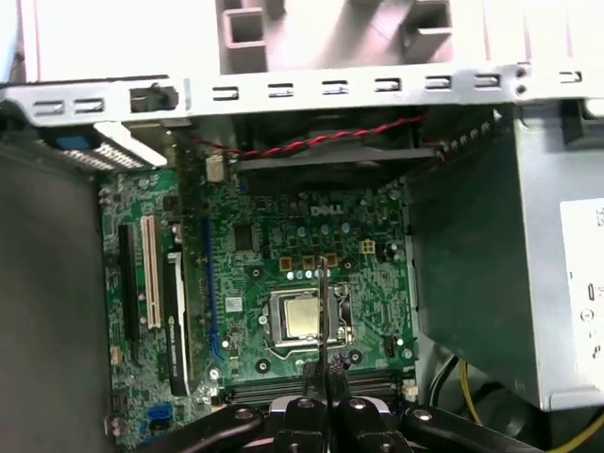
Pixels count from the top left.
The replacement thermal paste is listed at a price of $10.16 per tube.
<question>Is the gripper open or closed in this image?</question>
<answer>The gripper appears to be closed.</answer>
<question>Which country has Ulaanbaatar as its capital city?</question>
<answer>Ulaanbaatar is the capital city of Mongolia.</answer>
<question>Tell me how far into the scene the spot at pixel [575, 312] sits, measured from the camera.</question>
<answer>About 170 mm</answer>
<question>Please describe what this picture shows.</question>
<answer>The picture shows the inside of an open desktop computer case, with a green circuit board, a metal frame, a large grey metal box on the right, and a black gripper reaching in from the bottom.</answer>
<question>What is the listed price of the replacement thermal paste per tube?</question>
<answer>$10.16 per tube</answer>
